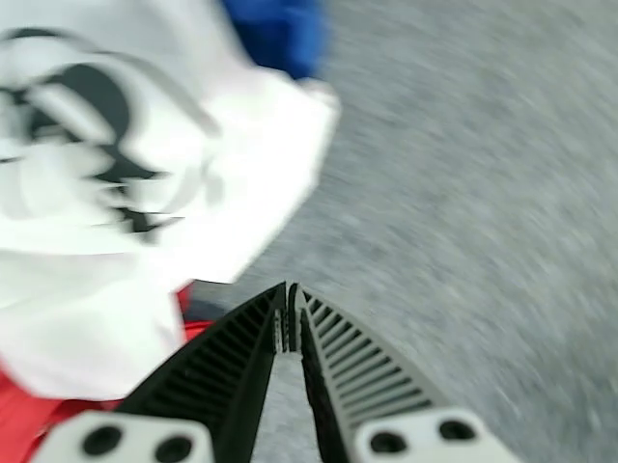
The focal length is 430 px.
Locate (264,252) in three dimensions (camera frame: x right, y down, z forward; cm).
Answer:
(-2.6, 1.1, 25.0)

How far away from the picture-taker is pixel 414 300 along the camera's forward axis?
0.850ft

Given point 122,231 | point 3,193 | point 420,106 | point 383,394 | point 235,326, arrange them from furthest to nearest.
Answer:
point 420,106, point 122,231, point 3,193, point 235,326, point 383,394

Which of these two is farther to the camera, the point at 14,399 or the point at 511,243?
the point at 511,243

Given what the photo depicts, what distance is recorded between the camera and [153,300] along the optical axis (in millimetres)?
224

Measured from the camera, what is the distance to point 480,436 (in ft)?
0.239

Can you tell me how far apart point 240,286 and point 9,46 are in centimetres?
15.7

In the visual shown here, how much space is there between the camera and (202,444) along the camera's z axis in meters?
0.071

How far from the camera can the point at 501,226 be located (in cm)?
25.8

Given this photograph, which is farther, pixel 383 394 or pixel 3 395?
pixel 3 395

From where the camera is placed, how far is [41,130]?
0.601ft

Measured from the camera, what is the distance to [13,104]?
18.2cm

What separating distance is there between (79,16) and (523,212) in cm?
25.3

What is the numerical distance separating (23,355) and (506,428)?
0.270 m

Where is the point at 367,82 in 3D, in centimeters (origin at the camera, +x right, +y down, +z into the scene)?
(3.3, -8.4, 24.4)

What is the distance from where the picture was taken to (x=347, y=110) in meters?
0.245

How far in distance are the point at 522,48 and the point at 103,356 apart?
275 mm

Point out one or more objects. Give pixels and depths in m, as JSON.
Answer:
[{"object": "red shirt", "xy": [29, 415], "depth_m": 0.222}, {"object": "blue shirt", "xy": [275, 34], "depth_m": 0.229}]
